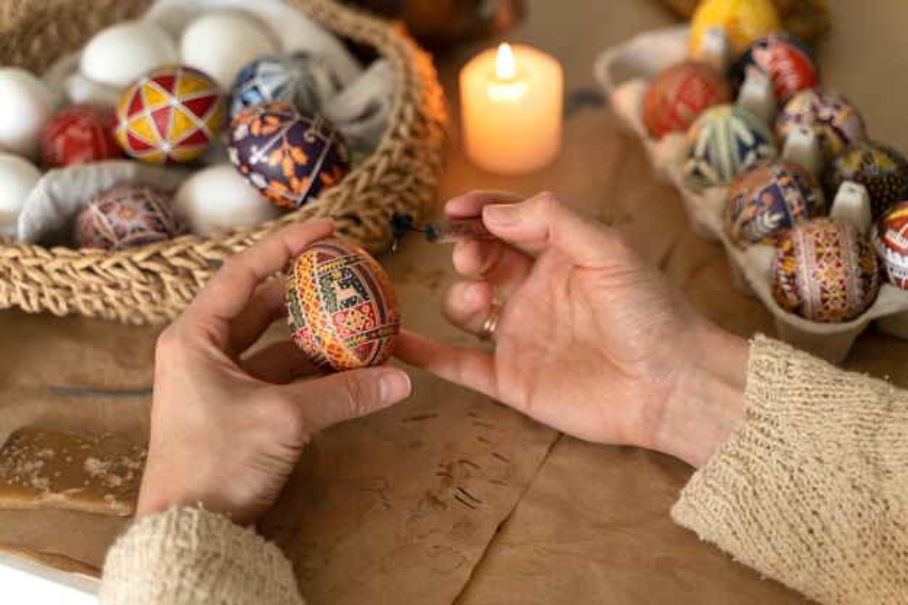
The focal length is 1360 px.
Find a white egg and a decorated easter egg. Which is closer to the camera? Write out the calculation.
White egg: pixel (221, 200), depth ≈ 62.6 cm
Decorated easter egg: pixel (341, 306), depth ≈ 52.3 cm
Depths: 52.3 < 62.6
Closer: decorated easter egg
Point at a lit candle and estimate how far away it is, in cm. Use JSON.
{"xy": [511, 109], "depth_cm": 67.7}
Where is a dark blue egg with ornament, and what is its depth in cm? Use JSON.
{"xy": [287, 153], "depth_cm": 60.4}
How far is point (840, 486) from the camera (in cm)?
50.9
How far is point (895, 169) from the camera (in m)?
0.59
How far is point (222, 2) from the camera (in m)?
0.74
